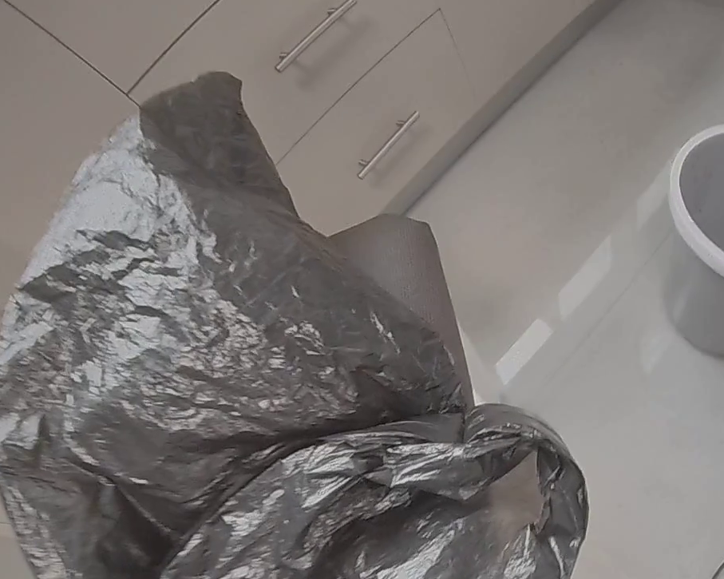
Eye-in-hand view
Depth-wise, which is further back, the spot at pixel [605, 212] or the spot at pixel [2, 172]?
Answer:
The spot at pixel [605, 212].
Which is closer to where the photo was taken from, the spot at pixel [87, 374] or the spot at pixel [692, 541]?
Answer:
The spot at pixel [87, 374].
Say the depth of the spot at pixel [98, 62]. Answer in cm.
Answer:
40.8 centimetres.
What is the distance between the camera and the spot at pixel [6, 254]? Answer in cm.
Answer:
42.1 centimetres.
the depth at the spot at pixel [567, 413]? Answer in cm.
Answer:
57.6 centimetres.
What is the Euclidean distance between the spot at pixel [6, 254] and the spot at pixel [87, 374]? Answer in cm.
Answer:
40.4 centimetres.
